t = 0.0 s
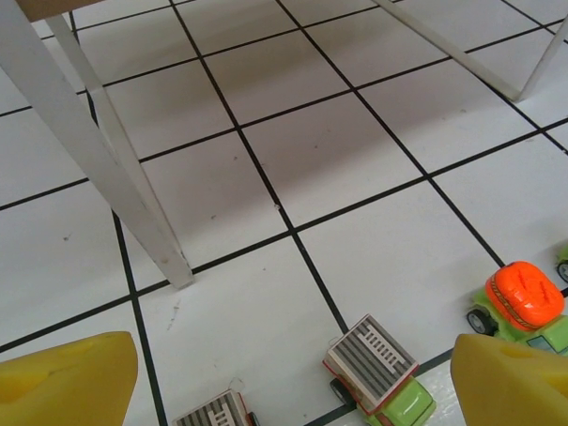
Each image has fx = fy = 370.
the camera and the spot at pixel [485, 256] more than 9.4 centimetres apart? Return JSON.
{"value": true}
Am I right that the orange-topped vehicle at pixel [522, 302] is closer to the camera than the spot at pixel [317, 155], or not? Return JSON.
{"value": true}
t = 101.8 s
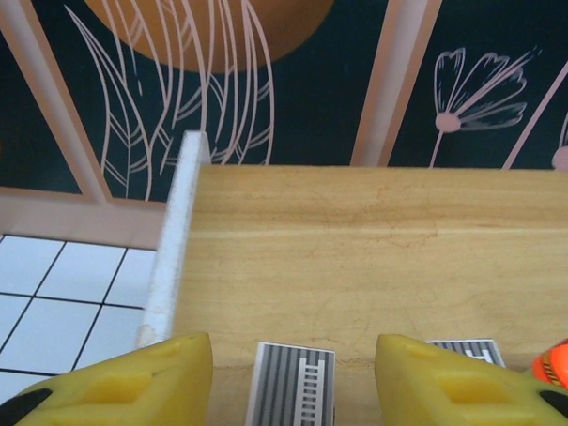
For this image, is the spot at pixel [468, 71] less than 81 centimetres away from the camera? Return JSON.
{"value": true}
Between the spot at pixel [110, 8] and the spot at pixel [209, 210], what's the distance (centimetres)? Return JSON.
{"value_cm": 24.0}
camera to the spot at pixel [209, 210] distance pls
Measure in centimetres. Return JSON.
{"value_cm": 20.8}
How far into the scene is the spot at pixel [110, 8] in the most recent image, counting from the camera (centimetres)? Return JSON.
{"value_cm": 32.5}
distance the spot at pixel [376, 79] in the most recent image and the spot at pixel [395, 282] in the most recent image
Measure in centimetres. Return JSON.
{"value_cm": 23.7}
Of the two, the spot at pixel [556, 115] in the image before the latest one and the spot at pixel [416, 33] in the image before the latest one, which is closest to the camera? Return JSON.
{"value": "spot at pixel [556, 115] in the image before the latest one"}
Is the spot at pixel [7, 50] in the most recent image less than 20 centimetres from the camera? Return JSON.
{"value": false}
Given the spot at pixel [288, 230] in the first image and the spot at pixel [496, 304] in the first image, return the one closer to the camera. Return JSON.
{"value": "spot at pixel [496, 304] in the first image"}
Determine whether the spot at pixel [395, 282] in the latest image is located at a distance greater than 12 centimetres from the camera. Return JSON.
{"value": true}
